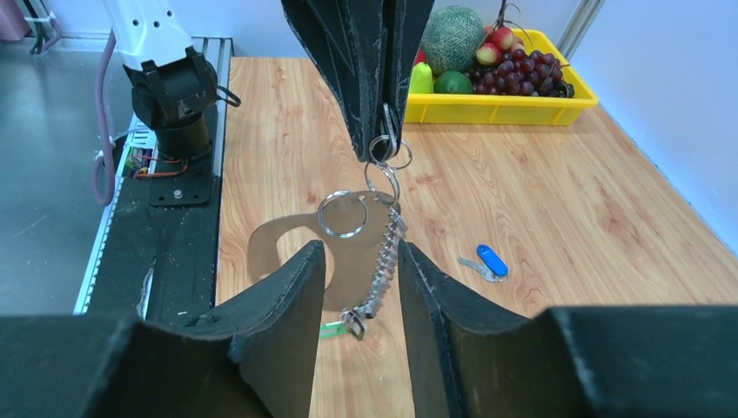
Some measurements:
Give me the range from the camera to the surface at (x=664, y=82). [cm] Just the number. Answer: 64.4
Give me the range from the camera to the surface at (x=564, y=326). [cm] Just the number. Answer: 3.4
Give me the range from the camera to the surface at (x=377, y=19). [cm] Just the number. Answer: 12.5
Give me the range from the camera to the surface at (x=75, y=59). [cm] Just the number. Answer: 61.4
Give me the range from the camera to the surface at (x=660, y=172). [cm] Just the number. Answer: 63.4
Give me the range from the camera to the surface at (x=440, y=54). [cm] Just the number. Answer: 64.5
